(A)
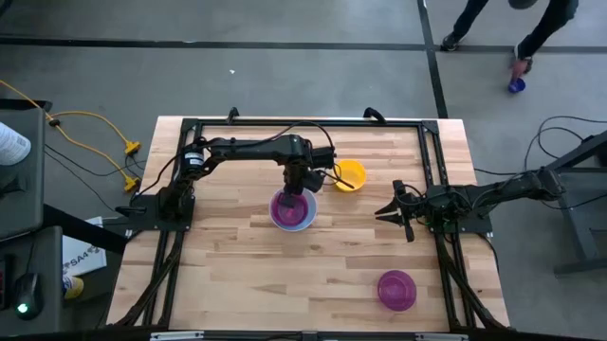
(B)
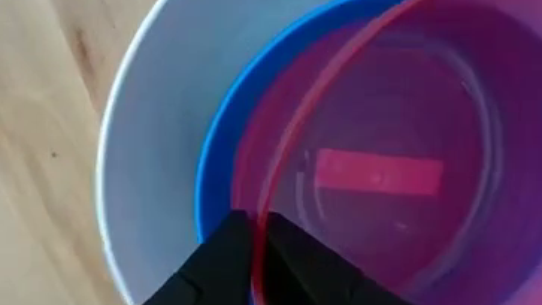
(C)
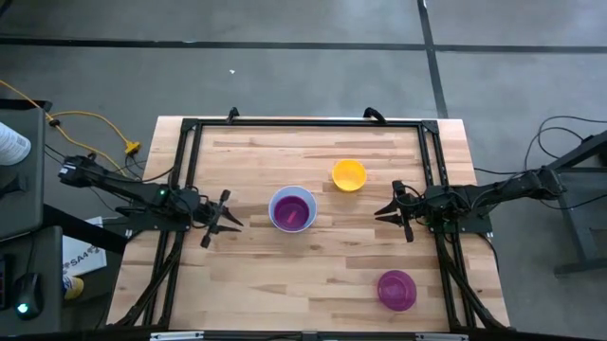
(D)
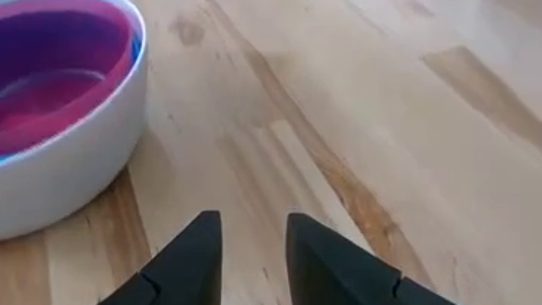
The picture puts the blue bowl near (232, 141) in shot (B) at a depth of 13 centimetres.
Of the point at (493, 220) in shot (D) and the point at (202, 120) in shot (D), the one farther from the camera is the point at (202, 120) in shot (D).
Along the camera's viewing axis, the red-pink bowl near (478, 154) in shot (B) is 15 centimetres out.
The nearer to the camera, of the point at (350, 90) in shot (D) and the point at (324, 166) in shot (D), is the point at (324, 166) in shot (D).
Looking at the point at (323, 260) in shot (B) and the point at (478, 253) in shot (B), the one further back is the point at (478, 253) in shot (B).
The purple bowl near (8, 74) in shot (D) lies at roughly 27 centimetres from the camera.
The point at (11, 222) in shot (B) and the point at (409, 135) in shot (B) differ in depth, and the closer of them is the point at (409, 135) in shot (B).
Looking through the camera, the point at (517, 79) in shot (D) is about 29 centimetres away.
